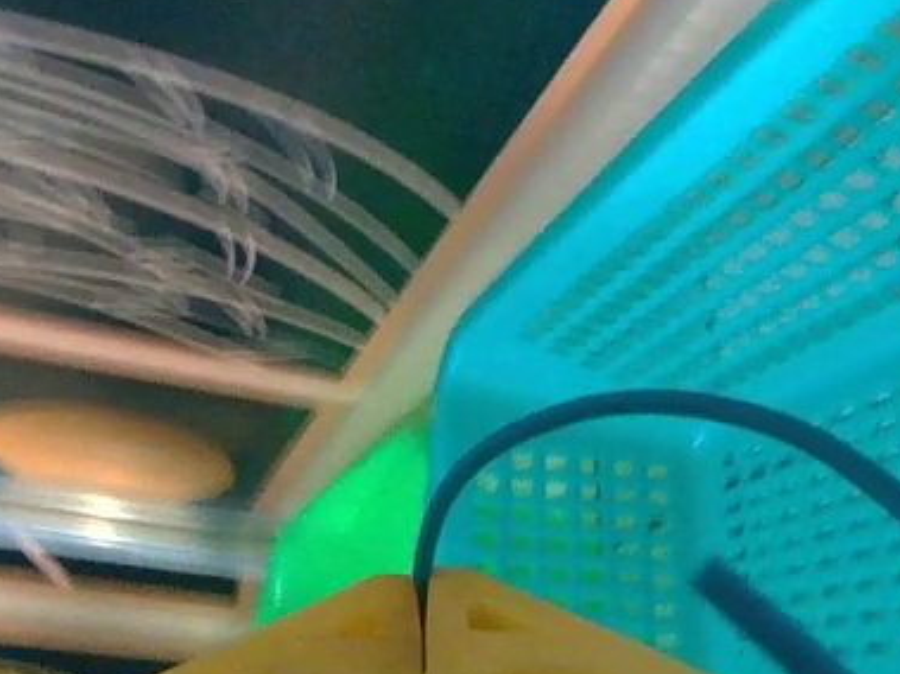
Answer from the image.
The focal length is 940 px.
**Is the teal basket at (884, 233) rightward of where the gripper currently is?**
Yes.

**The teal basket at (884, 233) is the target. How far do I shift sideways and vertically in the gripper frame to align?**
12.9 centimetres to the right; 2.9 centimetres down.

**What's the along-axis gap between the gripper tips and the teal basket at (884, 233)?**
Approx. 16.5 centimetres.

